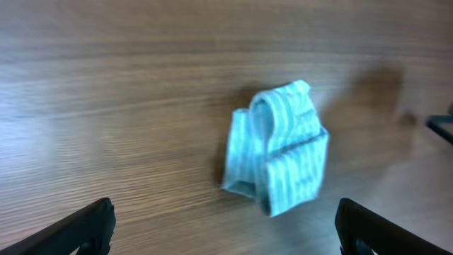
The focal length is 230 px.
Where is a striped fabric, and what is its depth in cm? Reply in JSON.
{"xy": [279, 135], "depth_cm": 21.5}
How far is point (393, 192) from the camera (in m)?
0.33
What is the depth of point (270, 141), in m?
0.22
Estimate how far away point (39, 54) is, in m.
0.19
